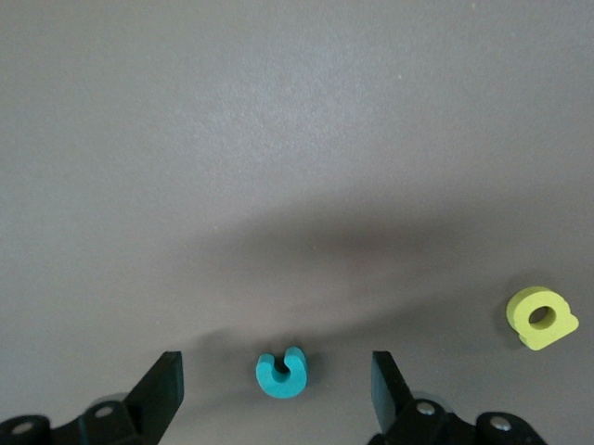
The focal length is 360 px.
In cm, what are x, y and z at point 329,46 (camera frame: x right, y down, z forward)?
(1.3, -7.8, 15.6)

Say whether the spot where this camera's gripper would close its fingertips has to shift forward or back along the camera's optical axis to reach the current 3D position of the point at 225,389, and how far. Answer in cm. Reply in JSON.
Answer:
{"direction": "forward", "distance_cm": 1.9}

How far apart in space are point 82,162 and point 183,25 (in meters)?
0.081

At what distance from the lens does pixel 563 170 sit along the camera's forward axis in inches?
6.10

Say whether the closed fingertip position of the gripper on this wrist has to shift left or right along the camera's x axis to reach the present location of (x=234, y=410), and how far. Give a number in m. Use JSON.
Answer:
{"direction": "left", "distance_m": 0.024}

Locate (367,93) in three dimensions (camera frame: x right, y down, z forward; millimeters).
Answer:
(29, -59, 157)

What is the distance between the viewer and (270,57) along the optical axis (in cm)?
15.9

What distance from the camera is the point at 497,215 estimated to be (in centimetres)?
16.0

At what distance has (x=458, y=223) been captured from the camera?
0.162 m

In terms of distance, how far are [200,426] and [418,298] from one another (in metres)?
0.131

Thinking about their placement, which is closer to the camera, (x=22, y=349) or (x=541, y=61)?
(x=541, y=61)

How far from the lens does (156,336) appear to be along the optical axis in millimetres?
182

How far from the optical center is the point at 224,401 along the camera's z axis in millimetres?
184

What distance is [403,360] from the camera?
6.82 inches

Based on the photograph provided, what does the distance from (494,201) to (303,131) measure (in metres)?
0.091

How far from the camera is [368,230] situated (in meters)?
0.166

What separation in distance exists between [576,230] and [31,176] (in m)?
0.258

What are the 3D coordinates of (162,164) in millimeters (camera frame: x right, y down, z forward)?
(-65, -29, 169)

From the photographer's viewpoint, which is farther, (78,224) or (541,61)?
(78,224)

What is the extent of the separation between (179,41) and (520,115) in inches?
6.04

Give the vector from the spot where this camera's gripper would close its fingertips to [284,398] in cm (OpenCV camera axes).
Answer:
(0.3, 2.5, 1.7)

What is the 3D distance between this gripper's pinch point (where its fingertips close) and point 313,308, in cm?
3.0

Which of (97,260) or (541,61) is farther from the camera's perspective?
(97,260)

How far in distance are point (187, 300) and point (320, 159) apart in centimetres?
9.5

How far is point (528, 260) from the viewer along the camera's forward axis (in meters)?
0.162
